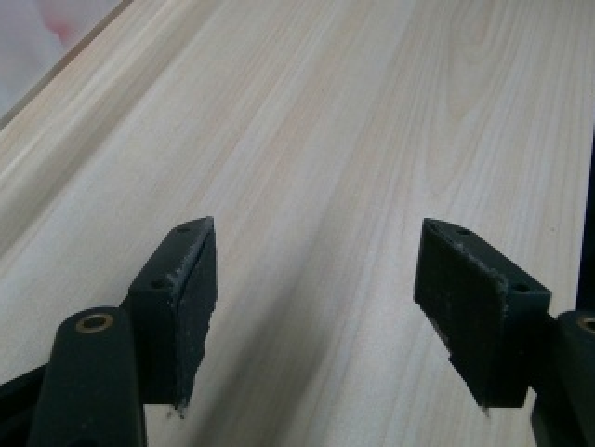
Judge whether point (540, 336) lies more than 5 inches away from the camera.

No.

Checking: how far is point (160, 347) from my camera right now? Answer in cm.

Approx. 6.8 centimeters.

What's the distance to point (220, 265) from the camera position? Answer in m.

Approx. 0.136 meters.

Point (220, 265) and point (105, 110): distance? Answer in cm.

Approx. 7.2 centimeters.

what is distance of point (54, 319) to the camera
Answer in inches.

Approx. 4.7 inches.

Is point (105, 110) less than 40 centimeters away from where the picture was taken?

Yes.

